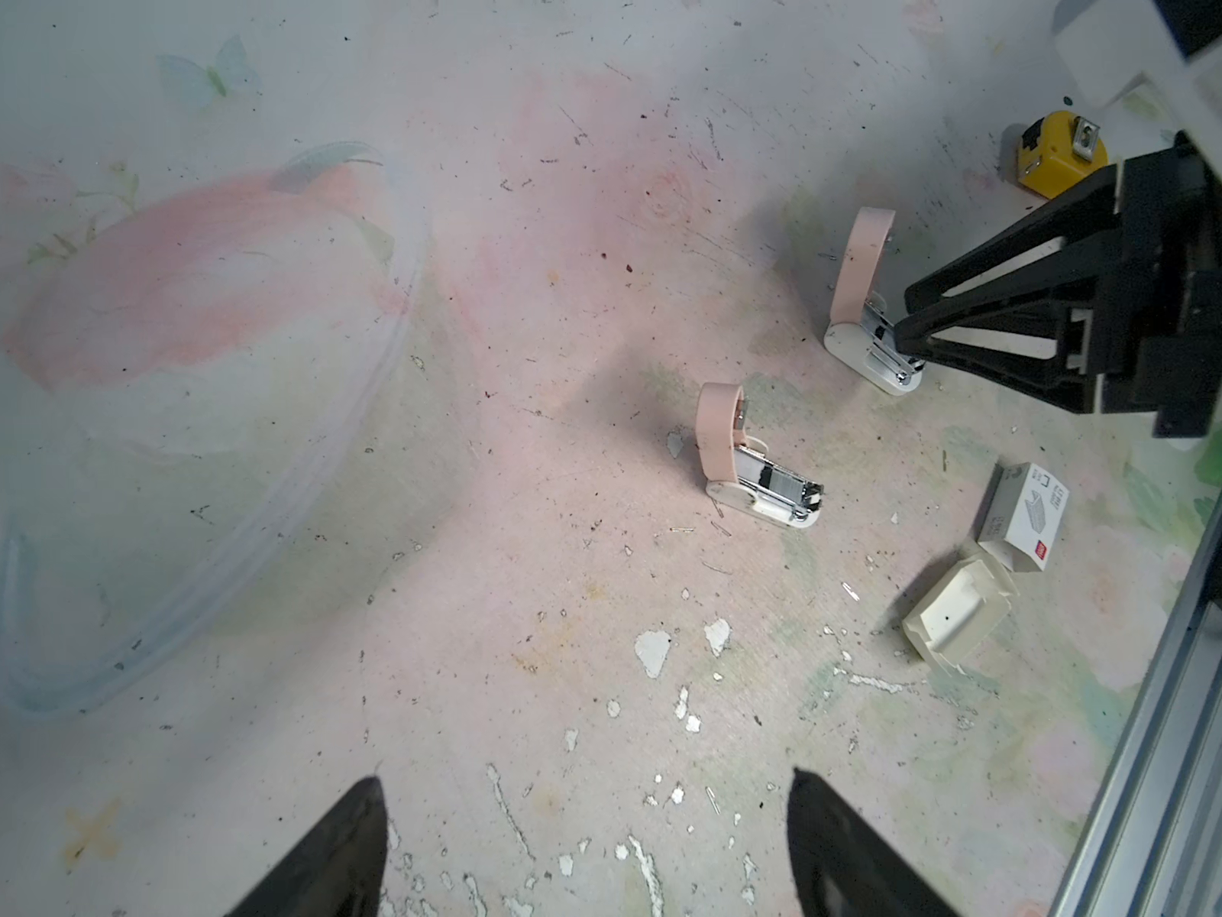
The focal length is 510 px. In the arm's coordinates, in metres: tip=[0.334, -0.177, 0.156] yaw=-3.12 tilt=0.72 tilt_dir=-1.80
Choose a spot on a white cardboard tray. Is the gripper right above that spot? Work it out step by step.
White cardboard tray: at (959, 628)
Going straight down, the gripper lands at: (512, 696)
Offset right in the picture ≈ 0.243 m
Offset up in the picture ≈ 0.026 m
Picture right, in the arm's axes = (cos(yaw), sin(yaw)) = (cos(-3.12), sin(-3.12)) = (-1.000, -0.022)
Picture up, in the arm's axes = (-sin(yaw), cos(yaw)) = (0.022, -1.000)
Move = offset right · picture right + offset up · picture up = 0.243 · (-1.000, -0.022) + 0.026 · (0.022, -1.000) = (-0.242, -0.031) m
Goal = tip + move = (0.334, -0.177) + (-0.242, -0.031) = (0.092, -0.208) m
Distance to move = √((-0.242)² + (-0.031)²) = 0.244 m
Lined up (within 0.02 m)? 0.244 ≥ 0.02, so no
